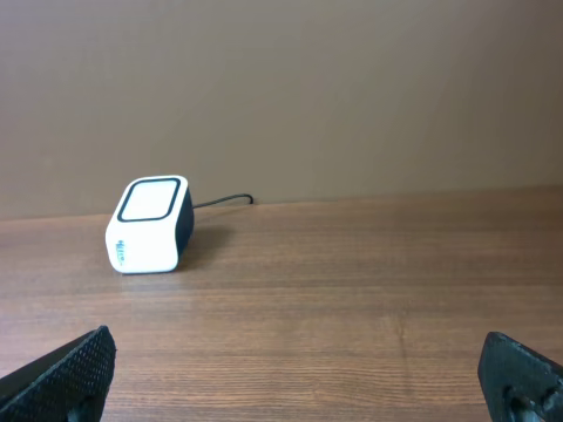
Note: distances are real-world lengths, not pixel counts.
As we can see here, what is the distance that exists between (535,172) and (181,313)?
0.572 m

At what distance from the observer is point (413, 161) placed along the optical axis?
60.1cm

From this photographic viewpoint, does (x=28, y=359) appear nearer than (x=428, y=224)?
Yes

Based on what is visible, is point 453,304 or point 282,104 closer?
point 453,304

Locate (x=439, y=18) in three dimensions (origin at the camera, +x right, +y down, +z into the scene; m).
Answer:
(0.217, -0.265, 0.510)

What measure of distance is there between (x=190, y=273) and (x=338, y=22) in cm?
39.3

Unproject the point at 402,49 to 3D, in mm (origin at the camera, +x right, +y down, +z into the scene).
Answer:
(173, -229, 531)

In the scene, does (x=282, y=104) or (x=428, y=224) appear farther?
(x=282, y=104)

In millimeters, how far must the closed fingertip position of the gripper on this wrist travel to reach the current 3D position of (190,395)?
259

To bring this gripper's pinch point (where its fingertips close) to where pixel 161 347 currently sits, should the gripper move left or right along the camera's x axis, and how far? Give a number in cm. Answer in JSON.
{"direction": "left", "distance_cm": 11.8}

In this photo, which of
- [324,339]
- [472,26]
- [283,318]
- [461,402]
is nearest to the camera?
[461,402]

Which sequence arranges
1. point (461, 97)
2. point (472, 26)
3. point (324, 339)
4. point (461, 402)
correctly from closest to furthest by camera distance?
1. point (461, 402)
2. point (324, 339)
3. point (472, 26)
4. point (461, 97)

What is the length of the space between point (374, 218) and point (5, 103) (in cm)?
60.7

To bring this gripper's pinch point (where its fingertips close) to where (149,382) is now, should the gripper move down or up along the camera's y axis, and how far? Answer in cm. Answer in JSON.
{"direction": "down", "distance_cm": 11.3}

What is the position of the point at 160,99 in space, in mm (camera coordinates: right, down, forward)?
(-186, -173, 592)

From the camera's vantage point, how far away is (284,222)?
0.578 meters

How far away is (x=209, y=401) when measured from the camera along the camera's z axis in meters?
0.306

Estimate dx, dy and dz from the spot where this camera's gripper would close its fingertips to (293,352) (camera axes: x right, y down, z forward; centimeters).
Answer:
(0.8, 9.3, 24.8)

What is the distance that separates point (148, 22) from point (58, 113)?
0.212m

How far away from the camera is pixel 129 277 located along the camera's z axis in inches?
19.26

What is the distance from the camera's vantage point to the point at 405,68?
0.541 m

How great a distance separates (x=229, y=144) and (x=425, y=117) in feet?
1.010

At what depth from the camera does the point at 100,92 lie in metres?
0.595

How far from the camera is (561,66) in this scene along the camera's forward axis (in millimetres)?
521

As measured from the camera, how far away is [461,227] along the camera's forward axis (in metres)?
0.505

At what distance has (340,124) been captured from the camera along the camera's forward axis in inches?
23.03

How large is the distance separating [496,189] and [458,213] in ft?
0.395
